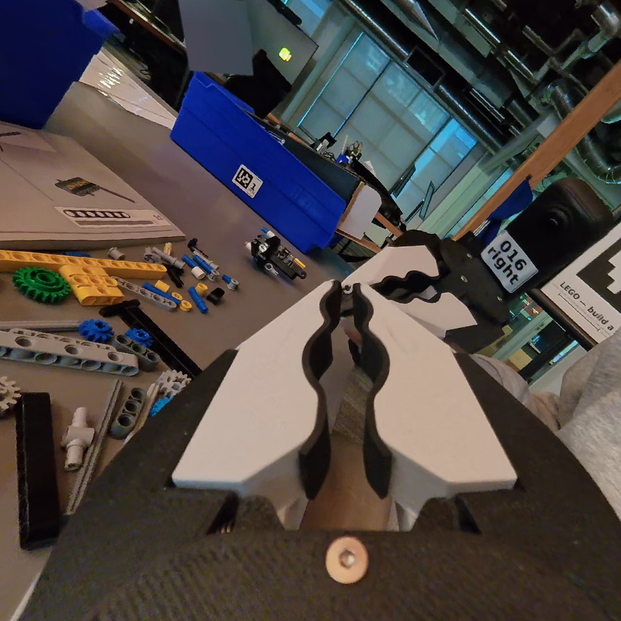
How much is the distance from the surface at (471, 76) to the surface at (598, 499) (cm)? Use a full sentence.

The segment joining the surface at (471, 76) and the surface at (598, 499) has a length of 569 cm.

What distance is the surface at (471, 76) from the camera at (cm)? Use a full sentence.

The surface at (471, 76) appears at a camera distance of 440 cm.

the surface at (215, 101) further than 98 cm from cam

No.

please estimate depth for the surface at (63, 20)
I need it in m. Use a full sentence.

The distance from the camera to the surface at (63, 20) is 0.26 m.

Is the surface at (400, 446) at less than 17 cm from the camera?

Yes.

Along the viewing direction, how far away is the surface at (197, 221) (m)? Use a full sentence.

The distance from the camera to the surface at (197, 221) is 0.39 m.

